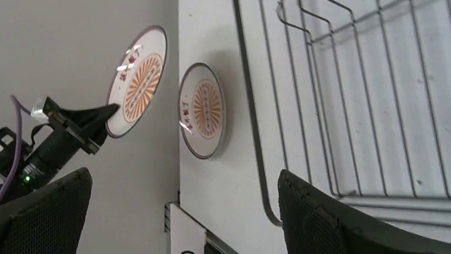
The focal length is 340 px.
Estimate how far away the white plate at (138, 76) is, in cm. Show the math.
True size ≈ 19.1 cm
Edge pixels: (117, 136), (154, 26)
Size in pixels = √((154 - 117)² + (136 - 26)²) = 116 px
Depth = focal length · true size / size in pixels = 340 · 19.1 / 116 = 56.0 cm
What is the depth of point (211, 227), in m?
0.74
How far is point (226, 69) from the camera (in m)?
0.64
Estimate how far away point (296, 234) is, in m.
0.12
